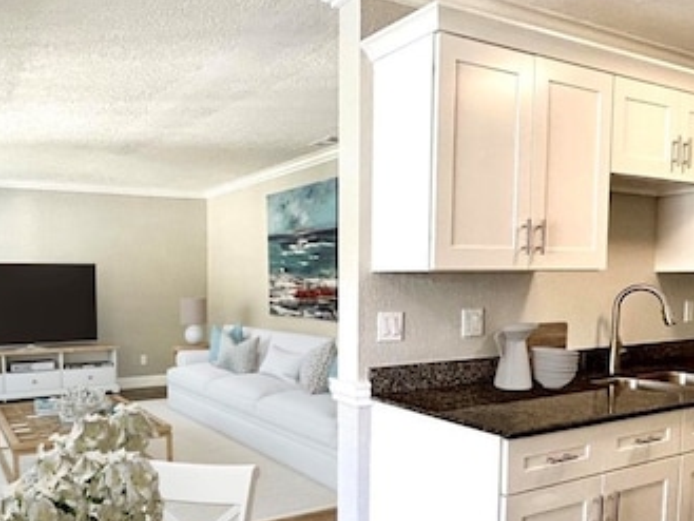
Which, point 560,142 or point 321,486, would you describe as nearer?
point 560,142

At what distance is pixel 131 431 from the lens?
108cm

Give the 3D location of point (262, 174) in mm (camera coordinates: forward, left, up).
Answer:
(6824, 957, 922)

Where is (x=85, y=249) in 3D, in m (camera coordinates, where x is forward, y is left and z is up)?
(7.16, 3.19, 0.12)

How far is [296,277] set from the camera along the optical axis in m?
6.39

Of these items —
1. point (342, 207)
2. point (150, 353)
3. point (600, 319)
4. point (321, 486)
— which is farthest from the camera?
point (150, 353)

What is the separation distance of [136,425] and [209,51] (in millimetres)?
2546

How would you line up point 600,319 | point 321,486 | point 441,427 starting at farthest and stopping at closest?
point 321,486
point 600,319
point 441,427

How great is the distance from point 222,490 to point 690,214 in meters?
2.90

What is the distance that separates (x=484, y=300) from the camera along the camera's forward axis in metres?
2.83

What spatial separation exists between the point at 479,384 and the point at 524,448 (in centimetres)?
76

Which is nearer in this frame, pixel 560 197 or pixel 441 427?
pixel 441 427

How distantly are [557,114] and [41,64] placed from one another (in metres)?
2.58

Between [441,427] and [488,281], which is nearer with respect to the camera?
[441,427]

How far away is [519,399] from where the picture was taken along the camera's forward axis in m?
2.47

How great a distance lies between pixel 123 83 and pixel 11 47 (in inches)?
28.2

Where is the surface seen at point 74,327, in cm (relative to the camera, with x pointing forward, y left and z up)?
(680, 320, -79)

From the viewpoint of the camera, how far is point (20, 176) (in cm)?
650

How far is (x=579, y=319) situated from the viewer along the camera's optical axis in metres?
3.22

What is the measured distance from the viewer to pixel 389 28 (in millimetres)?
2407

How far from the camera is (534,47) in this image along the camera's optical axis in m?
2.50

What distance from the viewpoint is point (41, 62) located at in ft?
10.6

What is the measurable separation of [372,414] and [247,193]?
514cm
